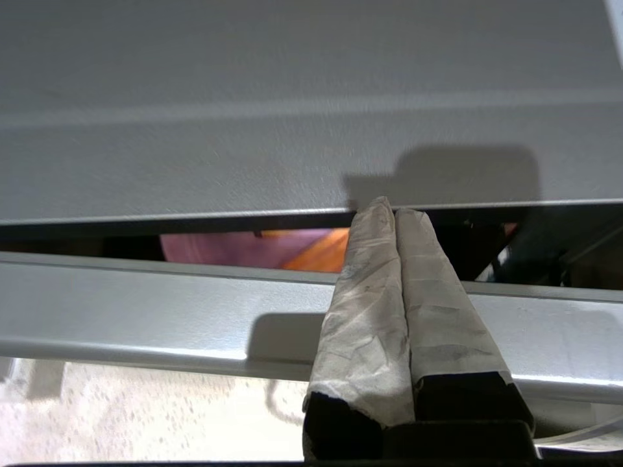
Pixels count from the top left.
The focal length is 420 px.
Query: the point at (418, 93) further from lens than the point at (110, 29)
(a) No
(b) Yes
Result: (a)
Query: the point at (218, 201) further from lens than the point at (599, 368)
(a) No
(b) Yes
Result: (b)
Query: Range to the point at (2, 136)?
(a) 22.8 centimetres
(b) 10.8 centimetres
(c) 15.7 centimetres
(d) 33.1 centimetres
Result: (c)
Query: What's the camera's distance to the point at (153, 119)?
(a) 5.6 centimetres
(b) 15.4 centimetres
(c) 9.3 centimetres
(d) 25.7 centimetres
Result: (b)
